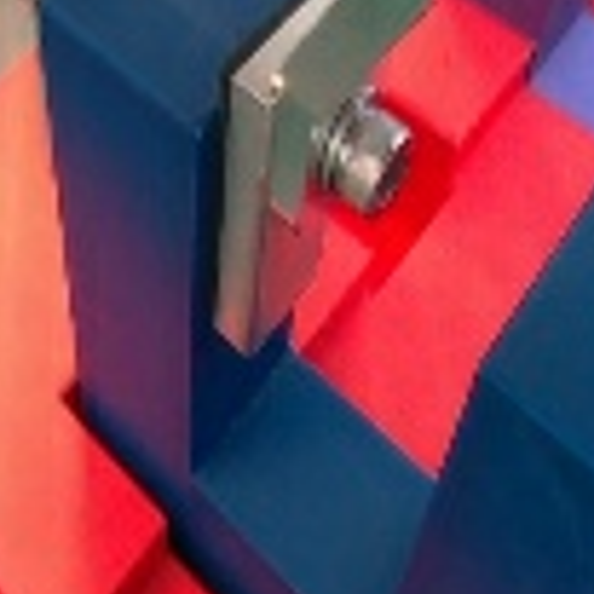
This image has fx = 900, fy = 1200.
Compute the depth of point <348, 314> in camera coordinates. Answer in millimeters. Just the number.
211
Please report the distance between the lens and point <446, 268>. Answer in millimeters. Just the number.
221
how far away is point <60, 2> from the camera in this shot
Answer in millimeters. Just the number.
125
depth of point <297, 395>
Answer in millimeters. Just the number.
181
